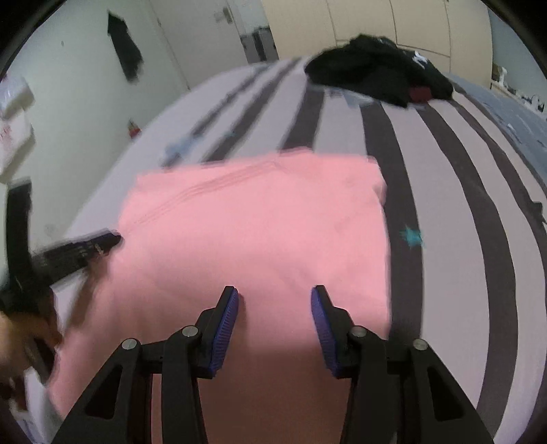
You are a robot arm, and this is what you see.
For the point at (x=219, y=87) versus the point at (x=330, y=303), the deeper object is the point at (x=219, y=87).
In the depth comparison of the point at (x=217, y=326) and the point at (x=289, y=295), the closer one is the point at (x=217, y=326).
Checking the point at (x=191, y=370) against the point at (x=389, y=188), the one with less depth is the point at (x=191, y=370).
